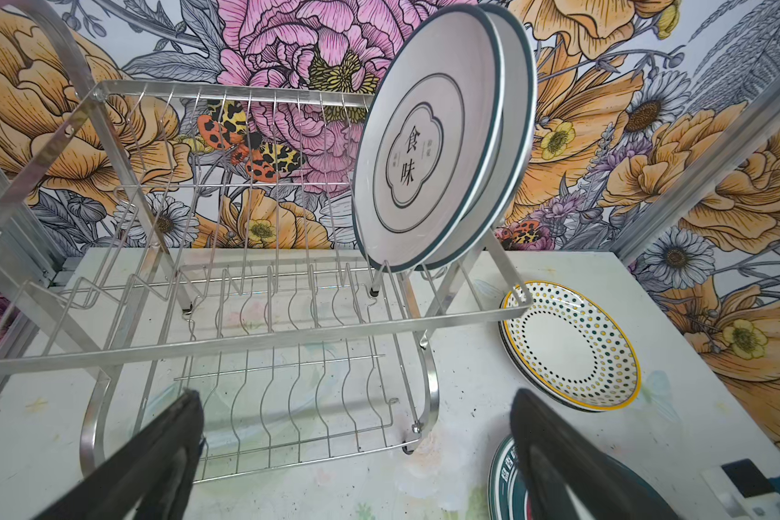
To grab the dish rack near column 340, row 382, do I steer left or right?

Easy: left.

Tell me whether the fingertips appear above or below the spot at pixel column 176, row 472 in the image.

In the image, the fingertips are above the spot at pixel column 176, row 472.

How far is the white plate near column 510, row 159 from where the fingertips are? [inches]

Something like 5.4 in.

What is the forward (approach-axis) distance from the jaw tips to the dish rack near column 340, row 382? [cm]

Still 25.7 cm.

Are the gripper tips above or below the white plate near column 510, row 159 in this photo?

In the photo, the gripper tips are below the white plate near column 510, row 159.

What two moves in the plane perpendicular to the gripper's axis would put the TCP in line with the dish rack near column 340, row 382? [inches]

Move the gripper 0.9 in to the left and 11.8 in down.

